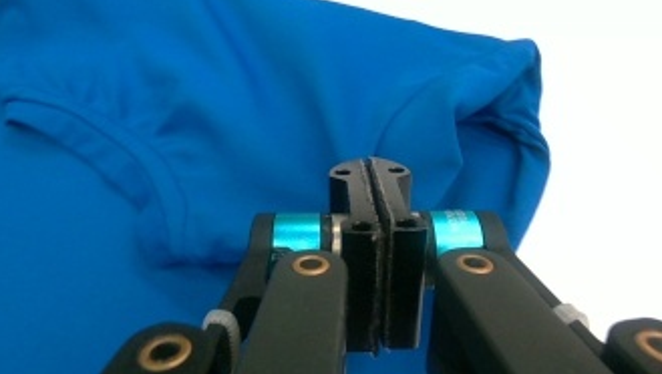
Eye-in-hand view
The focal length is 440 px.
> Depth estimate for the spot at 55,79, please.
21.0 cm
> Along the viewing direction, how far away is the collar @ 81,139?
19.0 cm
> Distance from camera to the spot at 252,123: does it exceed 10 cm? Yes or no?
yes
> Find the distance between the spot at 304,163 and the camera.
17.5 cm
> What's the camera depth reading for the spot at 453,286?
6.8 cm
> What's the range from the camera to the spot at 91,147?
18.7 cm
